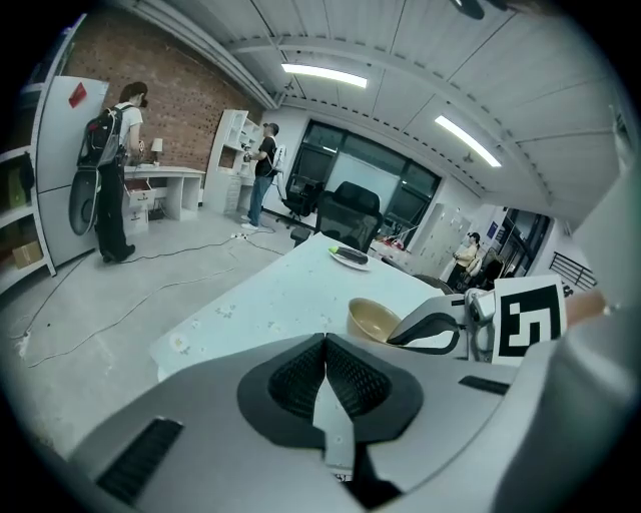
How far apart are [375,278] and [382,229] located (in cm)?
351.3

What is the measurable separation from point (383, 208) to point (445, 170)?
5.709 feet

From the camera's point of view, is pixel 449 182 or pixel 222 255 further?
pixel 449 182

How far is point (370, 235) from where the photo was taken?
1.108m

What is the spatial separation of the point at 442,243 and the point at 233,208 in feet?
14.642

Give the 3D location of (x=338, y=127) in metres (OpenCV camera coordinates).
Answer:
(0.356, -3.169, 2.984)

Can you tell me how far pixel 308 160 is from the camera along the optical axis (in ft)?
11.011

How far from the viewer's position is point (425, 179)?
309.6cm

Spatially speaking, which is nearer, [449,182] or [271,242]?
[271,242]

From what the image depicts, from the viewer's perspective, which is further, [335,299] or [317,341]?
[335,299]

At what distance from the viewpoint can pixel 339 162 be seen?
10.770ft

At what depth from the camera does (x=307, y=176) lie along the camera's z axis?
3497 mm

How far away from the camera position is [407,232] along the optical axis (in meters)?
3.580

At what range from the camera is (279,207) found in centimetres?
355.6

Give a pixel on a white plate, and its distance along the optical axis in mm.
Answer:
(350, 264), 503 mm

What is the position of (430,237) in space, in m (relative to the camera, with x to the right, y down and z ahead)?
(2.306, -0.447, 2.865)

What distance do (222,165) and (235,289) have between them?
3.495 metres

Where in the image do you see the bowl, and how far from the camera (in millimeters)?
[373,319], 266 millimeters

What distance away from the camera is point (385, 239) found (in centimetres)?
356.7
